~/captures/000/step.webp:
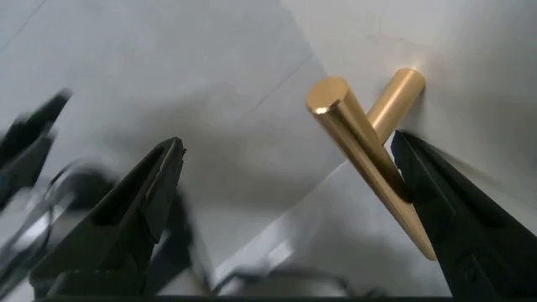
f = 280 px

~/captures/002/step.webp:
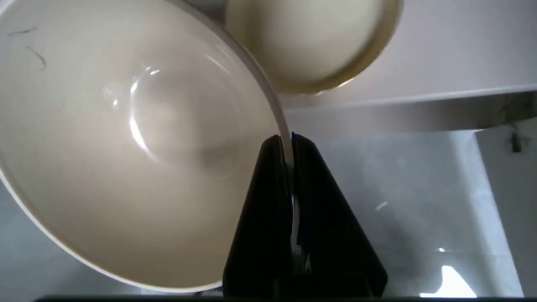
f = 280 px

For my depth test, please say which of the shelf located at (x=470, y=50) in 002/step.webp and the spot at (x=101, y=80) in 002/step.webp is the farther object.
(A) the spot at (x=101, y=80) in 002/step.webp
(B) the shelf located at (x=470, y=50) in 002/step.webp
B
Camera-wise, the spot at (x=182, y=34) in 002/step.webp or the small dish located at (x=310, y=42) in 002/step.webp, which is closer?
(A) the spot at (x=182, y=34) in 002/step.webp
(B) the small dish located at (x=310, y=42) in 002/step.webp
A
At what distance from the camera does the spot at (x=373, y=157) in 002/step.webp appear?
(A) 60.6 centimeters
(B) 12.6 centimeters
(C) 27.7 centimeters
A
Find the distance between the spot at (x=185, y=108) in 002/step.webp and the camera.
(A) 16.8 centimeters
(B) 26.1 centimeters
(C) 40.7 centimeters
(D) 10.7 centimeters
A
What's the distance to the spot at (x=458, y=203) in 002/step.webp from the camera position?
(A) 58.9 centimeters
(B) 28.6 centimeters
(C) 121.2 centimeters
A
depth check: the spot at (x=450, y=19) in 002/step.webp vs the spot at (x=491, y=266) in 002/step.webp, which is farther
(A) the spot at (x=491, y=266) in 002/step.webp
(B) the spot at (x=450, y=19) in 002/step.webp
A
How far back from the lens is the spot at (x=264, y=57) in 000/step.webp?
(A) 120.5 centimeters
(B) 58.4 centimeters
B
